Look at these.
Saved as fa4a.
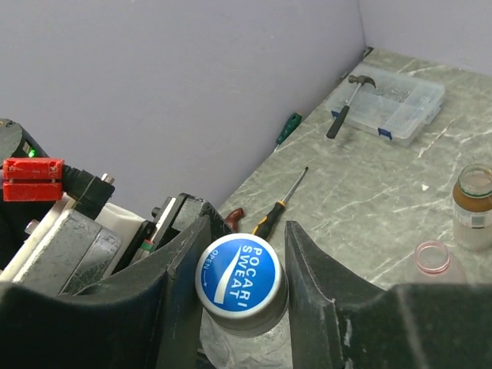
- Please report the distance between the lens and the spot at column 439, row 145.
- Around 614 mm.
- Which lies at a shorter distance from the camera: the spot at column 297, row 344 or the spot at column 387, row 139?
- The spot at column 297, row 344.
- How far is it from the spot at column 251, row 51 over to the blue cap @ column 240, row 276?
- Around 641 mm.
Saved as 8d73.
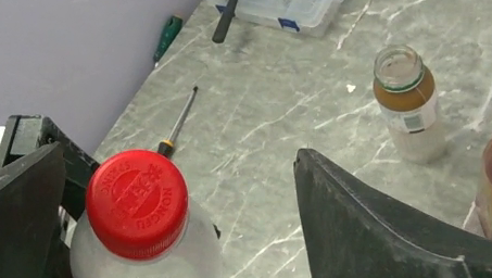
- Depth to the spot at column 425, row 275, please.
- Around 68 mm.
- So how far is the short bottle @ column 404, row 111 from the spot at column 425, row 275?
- Around 392 mm.
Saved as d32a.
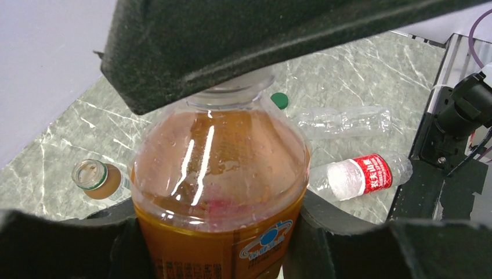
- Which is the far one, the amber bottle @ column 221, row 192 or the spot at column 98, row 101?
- The spot at column 98, row 101.
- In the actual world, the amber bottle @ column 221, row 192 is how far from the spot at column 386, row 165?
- Around 426 mm.
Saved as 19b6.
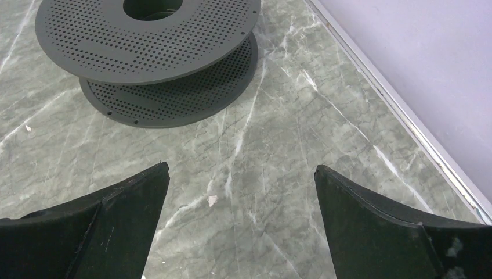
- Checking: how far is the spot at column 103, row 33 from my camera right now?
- Around 209 mm.
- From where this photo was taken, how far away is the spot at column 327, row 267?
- Around 185 mm.
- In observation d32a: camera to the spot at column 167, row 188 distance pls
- Around 69 mm.
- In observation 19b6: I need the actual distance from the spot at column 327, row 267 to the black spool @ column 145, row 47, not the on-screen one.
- Around 220 mm.
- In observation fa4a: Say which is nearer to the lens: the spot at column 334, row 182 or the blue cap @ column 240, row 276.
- The blue cap @ column 240, row 276.
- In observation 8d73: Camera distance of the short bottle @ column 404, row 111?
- Around 439 mm.
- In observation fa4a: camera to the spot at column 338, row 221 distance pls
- Around 628 mm.
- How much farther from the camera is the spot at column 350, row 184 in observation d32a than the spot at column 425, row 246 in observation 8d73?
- 343 mm.
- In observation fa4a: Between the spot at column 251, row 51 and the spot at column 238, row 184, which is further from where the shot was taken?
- The spot at column 238, row 184.
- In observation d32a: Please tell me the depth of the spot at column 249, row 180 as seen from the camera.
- Around 72 mm.
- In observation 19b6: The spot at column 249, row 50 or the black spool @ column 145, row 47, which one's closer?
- The black spool @ column 145, row 47.
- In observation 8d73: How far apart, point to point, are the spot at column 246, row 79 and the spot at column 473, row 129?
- Around 296 mm.
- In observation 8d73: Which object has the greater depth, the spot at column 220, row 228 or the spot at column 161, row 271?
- The spot at column 220, row 228.
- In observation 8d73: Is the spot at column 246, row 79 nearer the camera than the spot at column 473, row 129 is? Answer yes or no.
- No.
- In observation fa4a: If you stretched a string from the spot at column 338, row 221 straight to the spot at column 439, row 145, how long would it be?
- Around 233 mm.
